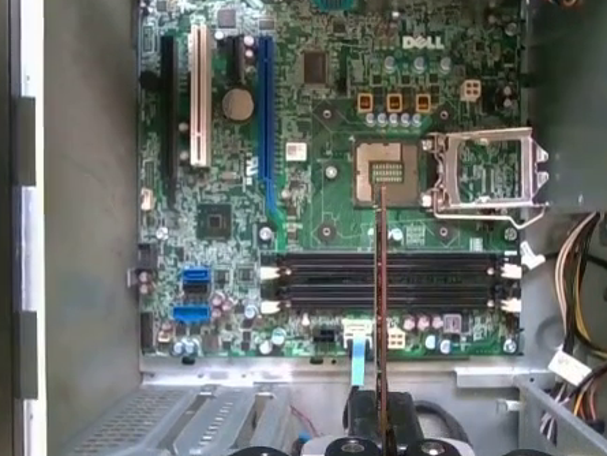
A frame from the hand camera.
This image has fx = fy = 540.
What's the distance from my viewpoint to the green motherboard at (315, 202), in millimeters? Number only.

348

Say how far the spot at pixel (130, 107) is from the green motherboard at (315, 202). Give it in millimeters. Number only.

131

Q: distance between the spot at pixel (186, 169) and the spot at pixel (227, 200), in millimeters? Number only.

32

Now determine: the spot at pixel (130, 107) or the spot at pixel (254, 443), which is farther from the camera?

spot at pixel (130, 107)

Estimate the true distance between the spot at pixel (379, 108) and the spot at pixel (319, 292). Give it in millimeters. Number only.

124

Could you estimate how far the spot at pixel (227, 200) is from the camera, in millimeters? Number only.

352

What's the range from the camera to the spot at pixel (379, 108), in millimeters? Number only.

345

does the camera sit more than 590 millimetres from the spot at pixel (319, 292)

Nope.

